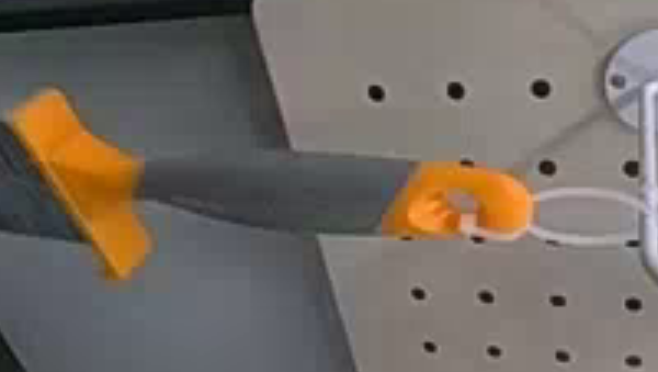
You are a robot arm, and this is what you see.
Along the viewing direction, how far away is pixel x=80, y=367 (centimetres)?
46.9
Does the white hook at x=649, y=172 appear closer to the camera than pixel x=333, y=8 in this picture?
Yes.
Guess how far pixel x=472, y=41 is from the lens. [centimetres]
22.7
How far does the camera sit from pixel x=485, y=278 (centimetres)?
27.1
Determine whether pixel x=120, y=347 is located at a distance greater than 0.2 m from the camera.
Yes.
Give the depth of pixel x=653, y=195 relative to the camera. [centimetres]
15.8
